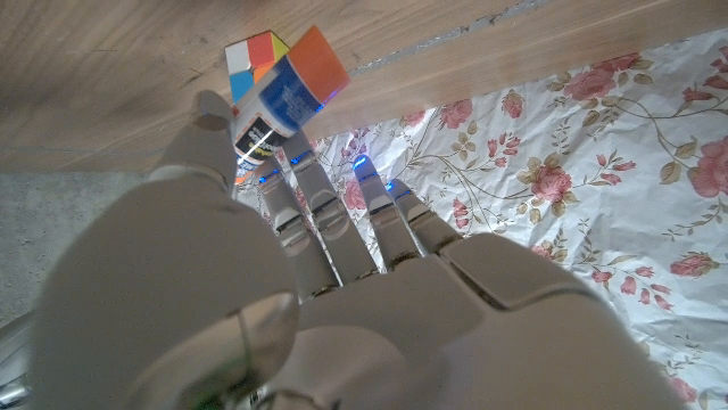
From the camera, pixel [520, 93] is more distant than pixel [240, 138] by 0.340 m.
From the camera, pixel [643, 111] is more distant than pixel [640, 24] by 0.073 m.
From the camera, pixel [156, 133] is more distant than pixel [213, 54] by 0.188 m.
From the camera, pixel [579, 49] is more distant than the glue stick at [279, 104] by 0.238 m.
